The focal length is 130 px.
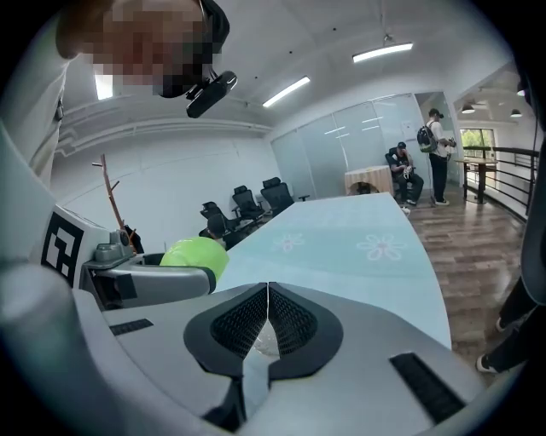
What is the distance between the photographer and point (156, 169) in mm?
1844

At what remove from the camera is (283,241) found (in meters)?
0.578

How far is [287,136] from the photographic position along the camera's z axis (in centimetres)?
340.5

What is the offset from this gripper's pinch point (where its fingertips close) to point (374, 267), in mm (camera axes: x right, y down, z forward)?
(269, 70, 161)

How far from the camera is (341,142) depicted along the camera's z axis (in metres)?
2.702

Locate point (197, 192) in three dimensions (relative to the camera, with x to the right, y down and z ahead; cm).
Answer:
(-151.9, -57.5, 242.3)

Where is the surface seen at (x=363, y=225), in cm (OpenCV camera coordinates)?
(37.6, 2.2, 46.5)

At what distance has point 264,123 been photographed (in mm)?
3481

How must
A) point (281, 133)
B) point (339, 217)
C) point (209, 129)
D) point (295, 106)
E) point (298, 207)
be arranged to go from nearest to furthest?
point (339, 217), point (298, 207), point (209, 129), point (295, 106), point (281, 133)

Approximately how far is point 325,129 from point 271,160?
5.959ft

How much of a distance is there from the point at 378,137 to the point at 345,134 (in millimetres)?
778

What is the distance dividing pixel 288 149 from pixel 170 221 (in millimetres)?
3557

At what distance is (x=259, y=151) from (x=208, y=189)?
1.993m

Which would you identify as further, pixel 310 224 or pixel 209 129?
pixel 209 129

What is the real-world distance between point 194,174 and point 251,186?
145.1cm

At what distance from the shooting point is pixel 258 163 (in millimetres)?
3529

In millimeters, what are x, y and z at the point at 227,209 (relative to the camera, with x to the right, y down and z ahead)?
(-1014, -250, 2888)

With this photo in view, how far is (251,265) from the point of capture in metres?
0.472

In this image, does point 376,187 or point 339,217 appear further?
point 376,187

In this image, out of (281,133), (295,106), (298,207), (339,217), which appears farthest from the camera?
(281,133)

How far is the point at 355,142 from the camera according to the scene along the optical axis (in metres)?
2.522

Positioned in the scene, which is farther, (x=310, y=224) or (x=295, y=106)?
(x=295, y=106)

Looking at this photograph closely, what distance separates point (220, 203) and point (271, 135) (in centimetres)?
272.5

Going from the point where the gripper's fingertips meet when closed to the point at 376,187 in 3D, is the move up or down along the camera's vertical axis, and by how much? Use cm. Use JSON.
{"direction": "up", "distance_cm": 63.4}

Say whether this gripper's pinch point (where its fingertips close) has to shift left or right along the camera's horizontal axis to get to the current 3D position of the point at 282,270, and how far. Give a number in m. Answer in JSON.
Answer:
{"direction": "right", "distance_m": 0.044}

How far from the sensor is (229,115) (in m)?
2.693

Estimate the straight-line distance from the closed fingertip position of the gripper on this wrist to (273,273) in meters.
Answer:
0.311
